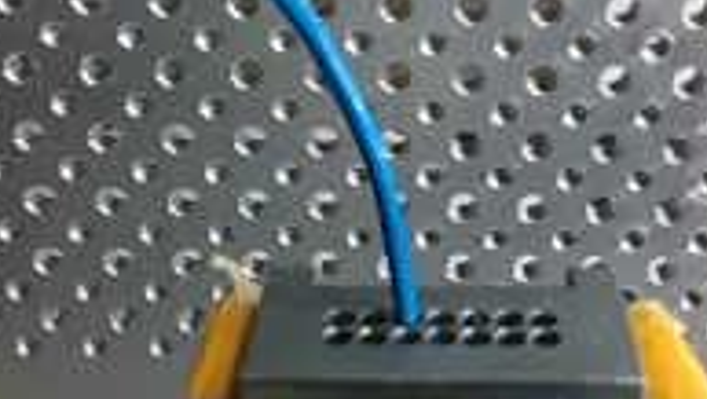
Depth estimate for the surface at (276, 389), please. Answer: 11.7cm
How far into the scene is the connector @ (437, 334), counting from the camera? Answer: 12.0cm
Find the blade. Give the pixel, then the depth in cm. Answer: Not in this picture
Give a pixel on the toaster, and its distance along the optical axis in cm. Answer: Not in view
